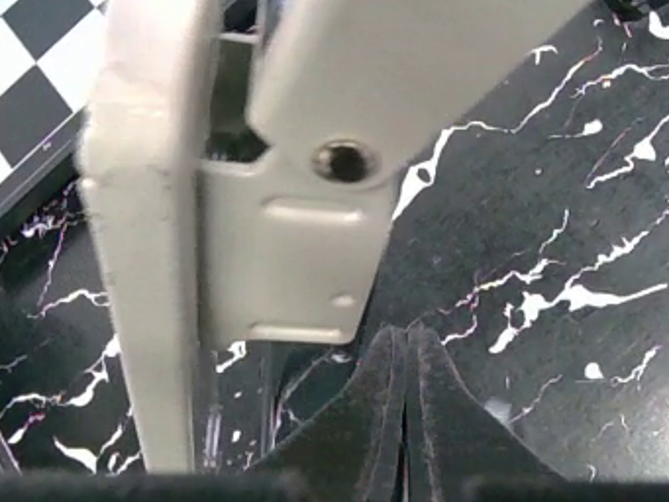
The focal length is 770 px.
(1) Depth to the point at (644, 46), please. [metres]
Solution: 0.281 m
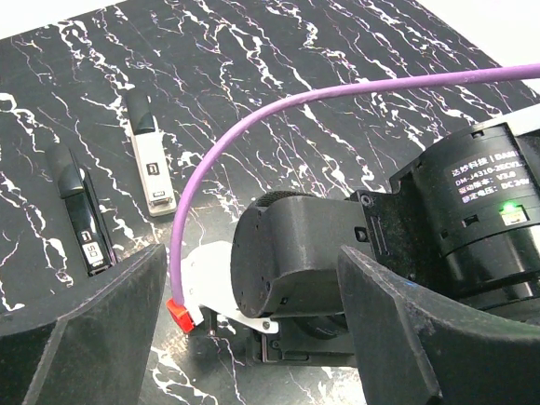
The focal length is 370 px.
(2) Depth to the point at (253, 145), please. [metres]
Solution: 0.492 m
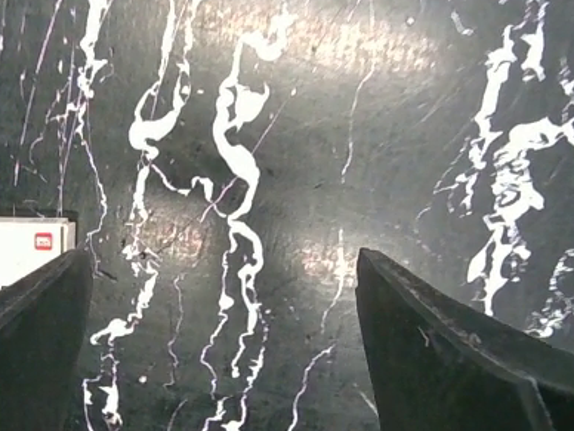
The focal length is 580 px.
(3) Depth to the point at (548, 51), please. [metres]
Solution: 0.281 m
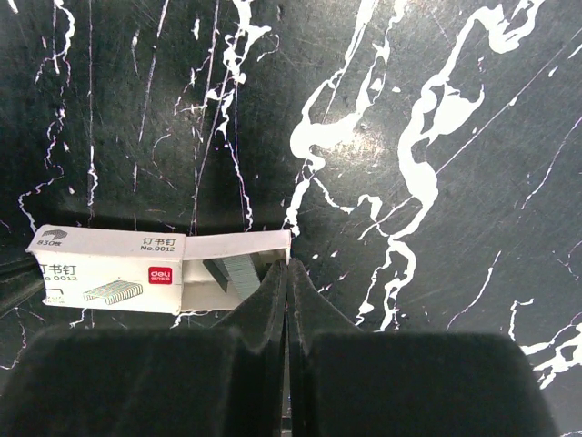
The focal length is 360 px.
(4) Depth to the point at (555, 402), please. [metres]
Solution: 0.243 m
